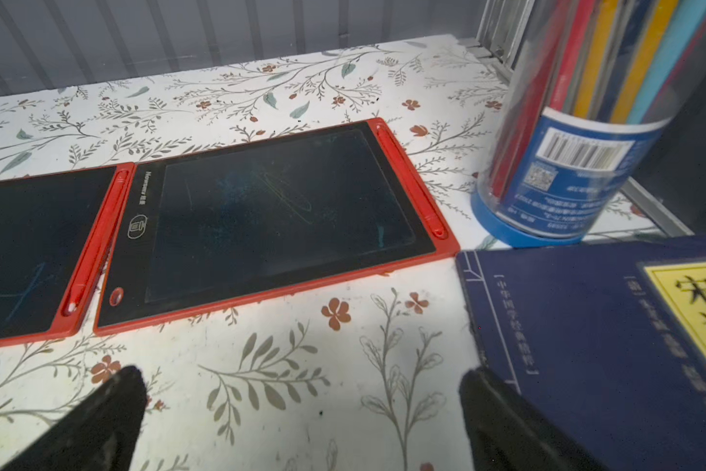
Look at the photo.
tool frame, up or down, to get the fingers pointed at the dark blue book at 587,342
Down

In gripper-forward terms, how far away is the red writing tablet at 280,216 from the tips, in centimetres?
Around 13.2 cm

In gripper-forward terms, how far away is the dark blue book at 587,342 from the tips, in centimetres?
Around 4.5 cm

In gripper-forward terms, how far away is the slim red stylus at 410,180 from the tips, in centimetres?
Around 15.7 cm

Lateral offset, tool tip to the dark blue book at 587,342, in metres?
Right 0.128 m

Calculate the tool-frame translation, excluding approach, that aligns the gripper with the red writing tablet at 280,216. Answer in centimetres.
Left 2.0 cm, down 2.1 cm

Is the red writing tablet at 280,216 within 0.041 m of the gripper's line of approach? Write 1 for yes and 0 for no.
1

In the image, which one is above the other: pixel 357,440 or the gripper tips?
The gripper tips

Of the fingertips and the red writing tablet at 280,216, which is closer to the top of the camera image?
The red writing tablet at 280,216

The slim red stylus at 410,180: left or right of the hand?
Right

